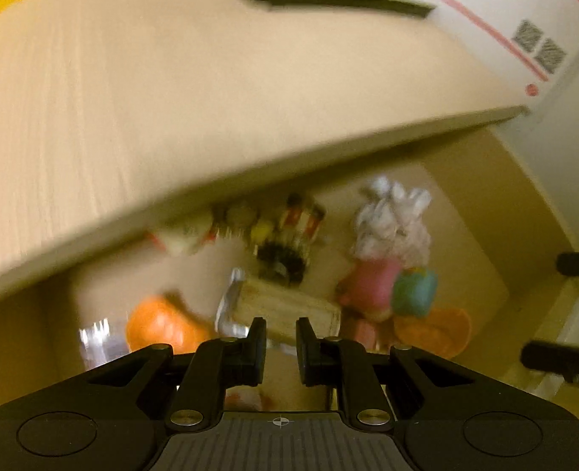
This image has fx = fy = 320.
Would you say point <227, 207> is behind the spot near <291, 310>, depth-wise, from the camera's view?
Yep
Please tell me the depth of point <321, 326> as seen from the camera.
207 millimeters
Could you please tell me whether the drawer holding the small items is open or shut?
The drawer is open.
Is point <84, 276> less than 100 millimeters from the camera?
Nope
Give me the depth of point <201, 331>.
193 millimeters
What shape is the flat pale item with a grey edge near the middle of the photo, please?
Roughly rectangular
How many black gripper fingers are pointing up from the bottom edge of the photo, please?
There are two black gripper fingers.
